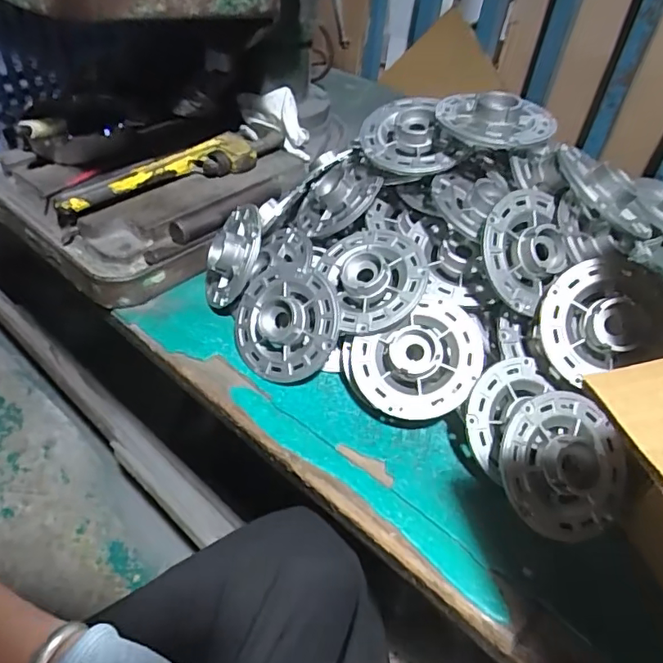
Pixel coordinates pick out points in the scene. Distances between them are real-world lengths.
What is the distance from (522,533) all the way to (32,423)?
1.212 meters

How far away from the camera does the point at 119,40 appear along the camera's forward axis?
767 millimetres

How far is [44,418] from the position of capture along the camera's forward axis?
1.290m

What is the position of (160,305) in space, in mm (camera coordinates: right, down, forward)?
(-182, -28, 582)

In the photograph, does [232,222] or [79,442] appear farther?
[79,442]

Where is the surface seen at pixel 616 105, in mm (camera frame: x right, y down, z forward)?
(423, -335, 809)

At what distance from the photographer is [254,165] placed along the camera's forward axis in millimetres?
684

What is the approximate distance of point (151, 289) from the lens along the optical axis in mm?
588

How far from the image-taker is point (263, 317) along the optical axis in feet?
1.652

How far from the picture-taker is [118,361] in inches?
58.15

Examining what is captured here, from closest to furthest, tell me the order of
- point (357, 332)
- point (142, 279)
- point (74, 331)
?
point (357, 332), point (142, 279), point (74, 331)

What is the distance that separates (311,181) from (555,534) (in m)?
0.423

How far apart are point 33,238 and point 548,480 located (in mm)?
579

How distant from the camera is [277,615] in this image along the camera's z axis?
0.413 metres

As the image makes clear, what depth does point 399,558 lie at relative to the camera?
408 millimetres

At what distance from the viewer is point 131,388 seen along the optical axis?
1477 mm

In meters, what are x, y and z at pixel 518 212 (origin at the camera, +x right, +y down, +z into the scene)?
(0.162, -0.103, 0.471)

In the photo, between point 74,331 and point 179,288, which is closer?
point 179,288

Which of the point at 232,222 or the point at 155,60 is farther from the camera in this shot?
the point at 155,60

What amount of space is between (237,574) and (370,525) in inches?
4.33

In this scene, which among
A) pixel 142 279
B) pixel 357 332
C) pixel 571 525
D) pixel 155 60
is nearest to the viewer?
pixel 571 525

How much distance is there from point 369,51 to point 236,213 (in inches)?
25.67

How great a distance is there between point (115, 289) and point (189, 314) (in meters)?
0.077
